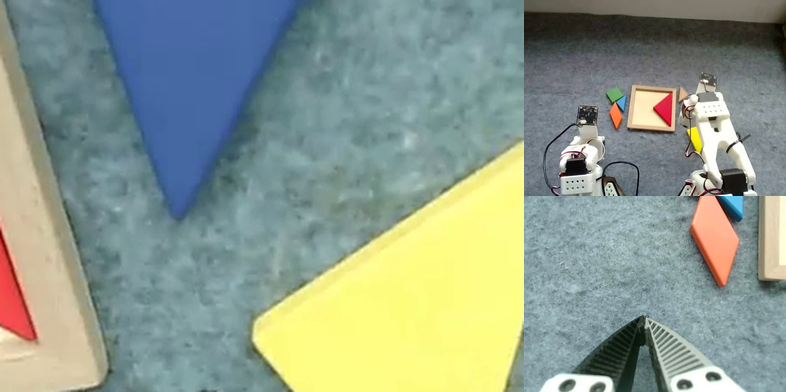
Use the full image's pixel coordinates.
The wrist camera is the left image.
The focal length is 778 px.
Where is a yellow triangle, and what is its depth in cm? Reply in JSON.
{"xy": [434, 330], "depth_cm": 14.5}
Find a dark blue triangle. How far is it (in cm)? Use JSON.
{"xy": [208, 12], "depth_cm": 12.4}
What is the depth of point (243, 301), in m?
0.152
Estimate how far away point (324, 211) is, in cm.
14.4
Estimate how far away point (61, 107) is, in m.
0.140
